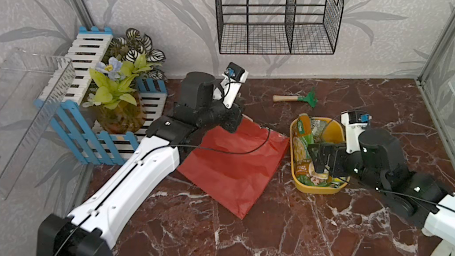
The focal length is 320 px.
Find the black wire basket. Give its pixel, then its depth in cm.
(254, 15), 106.2 cm
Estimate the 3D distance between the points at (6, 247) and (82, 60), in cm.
47.9
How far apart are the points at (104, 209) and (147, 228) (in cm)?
47.5
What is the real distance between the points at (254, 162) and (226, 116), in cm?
23.1
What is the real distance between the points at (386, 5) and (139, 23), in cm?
81.7
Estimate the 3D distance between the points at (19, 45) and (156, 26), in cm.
41.6
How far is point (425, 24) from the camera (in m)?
1.11
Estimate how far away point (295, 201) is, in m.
0.93
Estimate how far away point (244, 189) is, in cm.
90.9
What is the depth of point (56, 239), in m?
0.41
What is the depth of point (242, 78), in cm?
70.6
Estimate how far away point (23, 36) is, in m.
0.80
